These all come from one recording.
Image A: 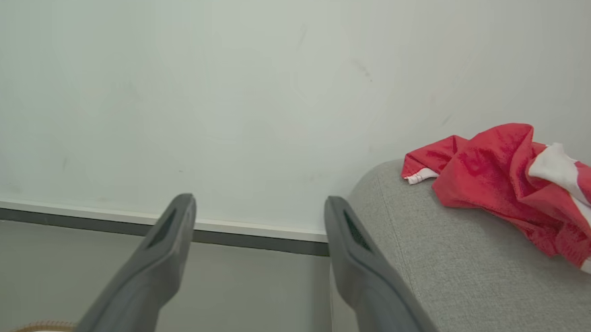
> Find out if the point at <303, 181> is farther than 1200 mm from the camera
No
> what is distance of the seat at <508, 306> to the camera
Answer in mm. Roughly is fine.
251 mm
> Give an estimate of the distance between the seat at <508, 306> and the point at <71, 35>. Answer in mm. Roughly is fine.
747 mm
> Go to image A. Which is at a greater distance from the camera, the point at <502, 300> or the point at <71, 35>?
The point at <71, 35>
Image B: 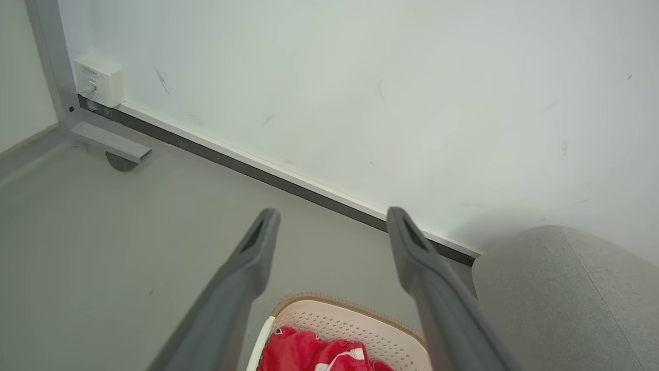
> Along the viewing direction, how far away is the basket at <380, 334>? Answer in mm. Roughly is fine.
449 mm
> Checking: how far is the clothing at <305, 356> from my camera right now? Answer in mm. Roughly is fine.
428 mm
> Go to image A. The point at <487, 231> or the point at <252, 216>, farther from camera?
The point at <252, 216>
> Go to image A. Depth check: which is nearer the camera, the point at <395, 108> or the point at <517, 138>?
The point at <517, 138>
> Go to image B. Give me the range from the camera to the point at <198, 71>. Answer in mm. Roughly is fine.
591 mm
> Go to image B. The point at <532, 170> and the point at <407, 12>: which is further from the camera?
The point at <532, 170>
